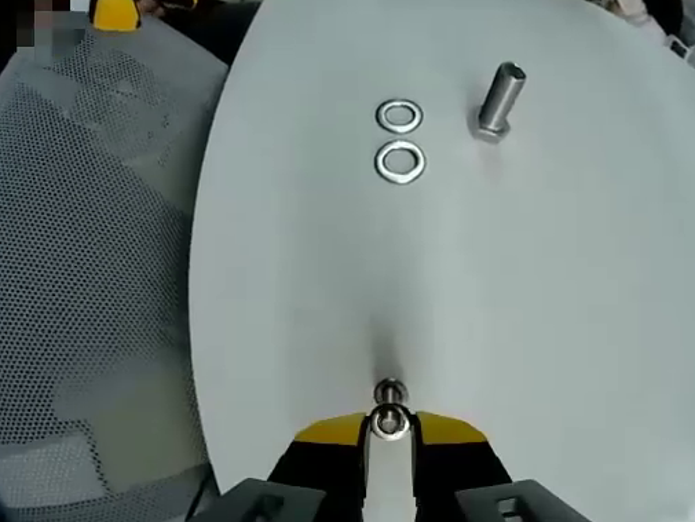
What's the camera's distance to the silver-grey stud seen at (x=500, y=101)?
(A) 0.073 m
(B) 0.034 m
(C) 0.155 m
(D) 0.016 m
C

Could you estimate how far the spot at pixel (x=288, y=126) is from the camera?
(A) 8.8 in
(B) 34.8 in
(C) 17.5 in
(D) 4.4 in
A

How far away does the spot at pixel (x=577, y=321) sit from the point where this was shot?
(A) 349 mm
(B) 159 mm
B

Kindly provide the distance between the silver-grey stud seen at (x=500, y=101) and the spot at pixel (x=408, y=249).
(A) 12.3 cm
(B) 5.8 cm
A

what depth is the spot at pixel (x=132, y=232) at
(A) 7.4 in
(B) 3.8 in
A

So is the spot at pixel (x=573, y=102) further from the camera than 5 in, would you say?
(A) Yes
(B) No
A

